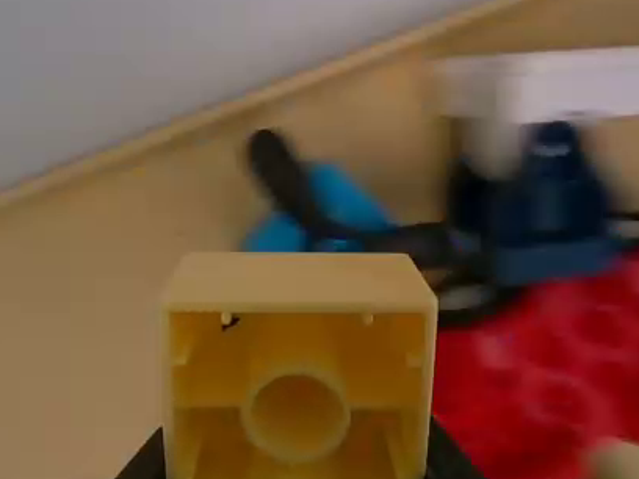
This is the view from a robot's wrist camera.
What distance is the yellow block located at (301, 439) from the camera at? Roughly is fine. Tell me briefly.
Somewhere near 8 cm.

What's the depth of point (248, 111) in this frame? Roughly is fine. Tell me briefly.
Roughly 16 cm from the viewpoint.

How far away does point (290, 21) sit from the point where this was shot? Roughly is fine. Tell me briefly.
Maybe 16 cm.

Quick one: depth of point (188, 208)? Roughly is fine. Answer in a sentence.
I'd say 16 cm.

